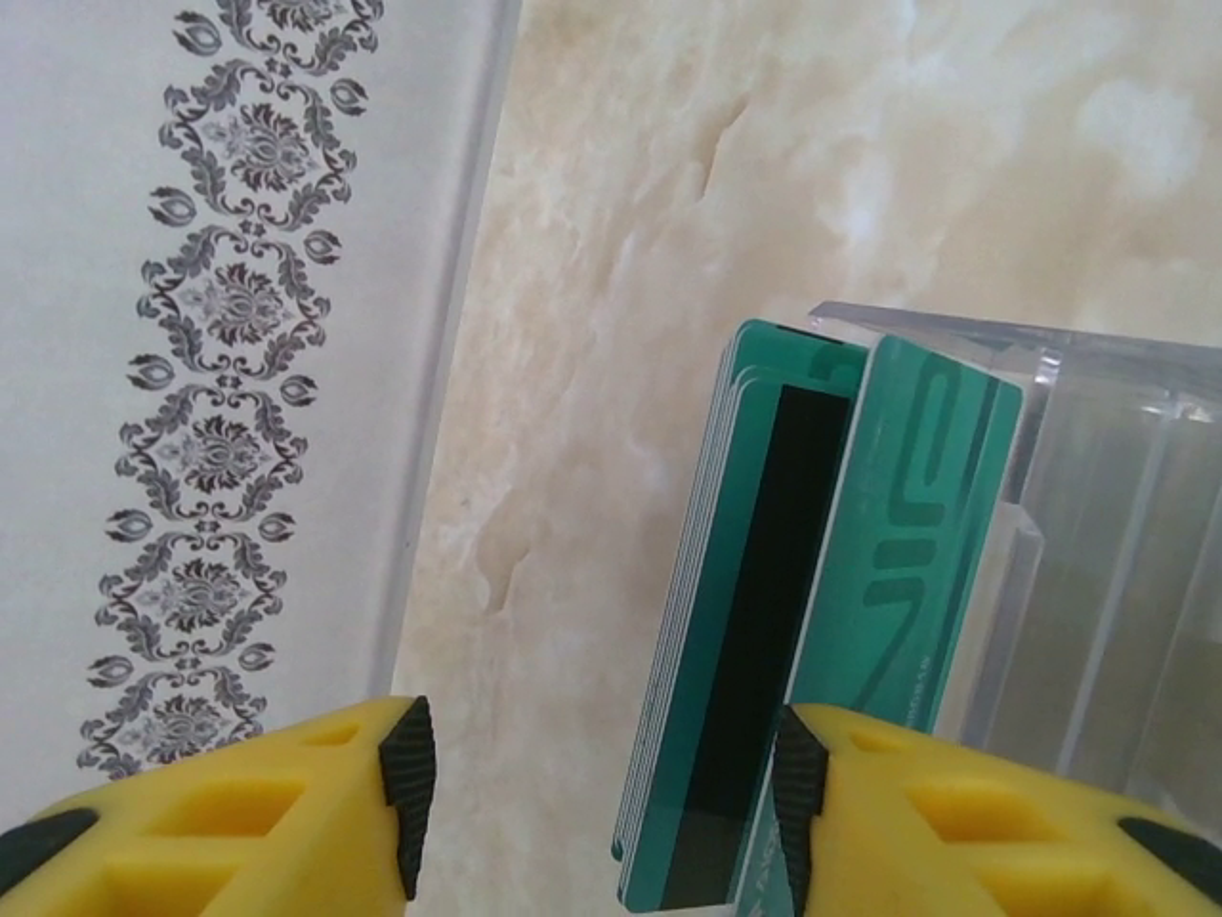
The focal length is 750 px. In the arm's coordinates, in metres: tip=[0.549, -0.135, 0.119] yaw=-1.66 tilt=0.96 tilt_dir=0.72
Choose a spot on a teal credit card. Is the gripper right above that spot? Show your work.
Teal credit card: pixel (930, 438)
Spot straight below the gripper: (738, 712)
Error right in the image ≈ 0.023 m
Error up in the image ≈ 0.041 m
Image right, in the arm's axes = (cos(yaw), sin(yaw)) = (cos(-1.66), sin(-1.66)) = (-0.089, -0.996)
Image up, in the arm's axes = (-sin(yaw), cos(yaw)) = (0.996, -0.089)
Move = error right × image right + error up × image up = 0.023 × (-0.089, -0.996) + 0.041 × (0.996, -0.089) = (0.039, -0.027) m
New position = tip + move = (0.549, -0.135) + (0.039, -0.027) = (0.588, -0.162) m
Distance to move = √(0.039² + (-0.027)²) = 0.047 m
Lined up (within 0.02 m)? 0.047 ≥ 0.02, so no
